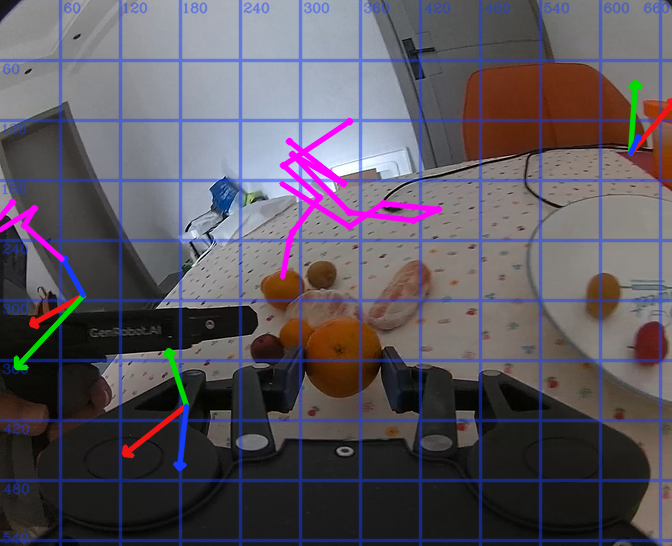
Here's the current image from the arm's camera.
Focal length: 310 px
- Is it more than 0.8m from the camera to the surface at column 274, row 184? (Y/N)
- Y.
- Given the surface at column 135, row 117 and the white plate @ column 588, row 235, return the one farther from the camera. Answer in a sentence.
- The surface at column 135, row 117 is farther.
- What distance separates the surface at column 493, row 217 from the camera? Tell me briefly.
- Close to 0.3m.
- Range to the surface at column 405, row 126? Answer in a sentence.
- I'd estimate 1.5m.
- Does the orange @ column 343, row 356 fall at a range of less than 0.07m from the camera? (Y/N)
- N.
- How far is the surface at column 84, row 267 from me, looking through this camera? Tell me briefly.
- Approximately 1.9m.
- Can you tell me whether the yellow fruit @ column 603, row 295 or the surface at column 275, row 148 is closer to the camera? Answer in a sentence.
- The yellow fruit @ column 603, row 295 is the nearer one.
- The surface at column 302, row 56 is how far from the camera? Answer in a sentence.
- It's 1.4m away.
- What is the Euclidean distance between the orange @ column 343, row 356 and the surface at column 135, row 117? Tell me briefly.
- Estimated: 2.6m.
